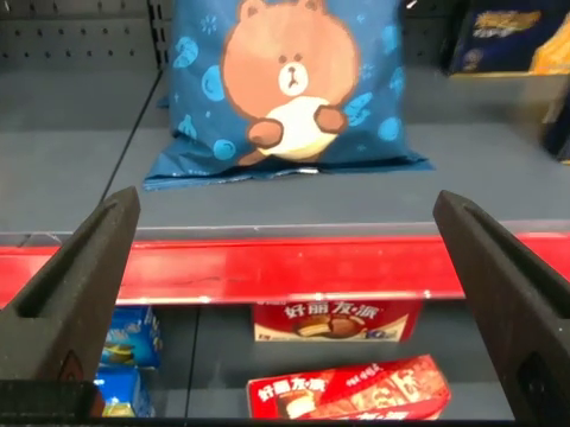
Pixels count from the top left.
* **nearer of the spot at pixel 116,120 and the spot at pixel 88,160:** the spot at pixel 88,160
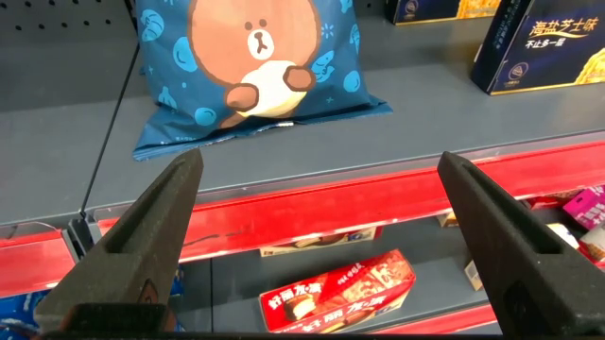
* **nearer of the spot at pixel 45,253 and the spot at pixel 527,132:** the spot at pixel 45,253
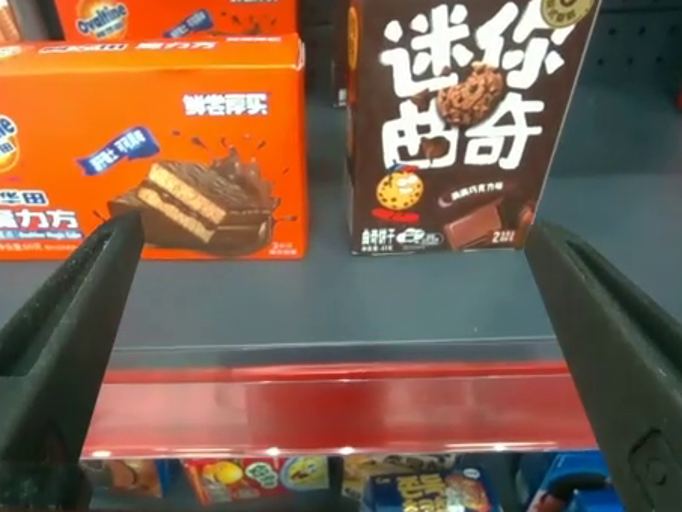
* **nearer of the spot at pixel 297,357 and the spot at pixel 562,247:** the spot at pixel 562,247
